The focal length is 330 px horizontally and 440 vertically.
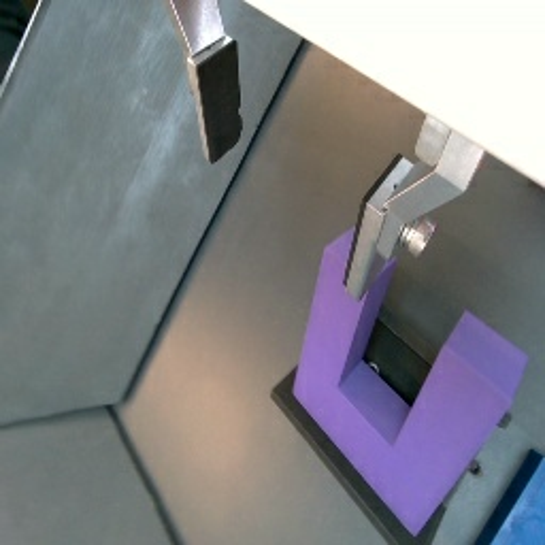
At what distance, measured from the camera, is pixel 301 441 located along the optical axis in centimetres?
26.6

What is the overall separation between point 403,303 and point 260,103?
19.9 centimetres

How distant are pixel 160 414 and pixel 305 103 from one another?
0.274 meters

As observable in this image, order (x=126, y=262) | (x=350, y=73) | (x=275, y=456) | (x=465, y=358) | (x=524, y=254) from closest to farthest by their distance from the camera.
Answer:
(x=465, y=358), (x=524, y=254), (x=275, y=456), (x=350, y=73), (x=126, y=262)

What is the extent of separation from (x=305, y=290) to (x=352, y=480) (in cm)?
11.9

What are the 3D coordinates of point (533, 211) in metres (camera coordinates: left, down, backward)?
(-0.179, -0.030, -0.221)

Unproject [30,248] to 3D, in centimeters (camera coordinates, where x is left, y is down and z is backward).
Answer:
(22.9, -1.8, -32.0)

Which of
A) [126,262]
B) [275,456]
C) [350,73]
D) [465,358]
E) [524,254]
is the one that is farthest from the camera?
[126,262]

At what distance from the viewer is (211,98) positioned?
0.457 ft

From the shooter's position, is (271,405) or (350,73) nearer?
(271,405)

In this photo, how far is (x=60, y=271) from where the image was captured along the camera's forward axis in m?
0.327

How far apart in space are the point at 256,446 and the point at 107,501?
0.153 m

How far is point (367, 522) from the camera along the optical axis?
0.234m

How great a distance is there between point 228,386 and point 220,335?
0.123 feet

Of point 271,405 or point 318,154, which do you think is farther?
point 318,154

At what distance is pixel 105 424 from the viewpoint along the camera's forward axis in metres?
0.354

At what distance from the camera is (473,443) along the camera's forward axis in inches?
5.96

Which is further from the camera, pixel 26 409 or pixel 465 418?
pixel 26 409

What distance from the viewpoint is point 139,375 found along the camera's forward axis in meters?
0.358

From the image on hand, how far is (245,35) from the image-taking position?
32.2 centimetres

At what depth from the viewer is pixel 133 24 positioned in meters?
0.307

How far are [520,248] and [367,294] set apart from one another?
129 mm

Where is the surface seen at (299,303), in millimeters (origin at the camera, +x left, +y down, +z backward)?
(-28, 20, -288)
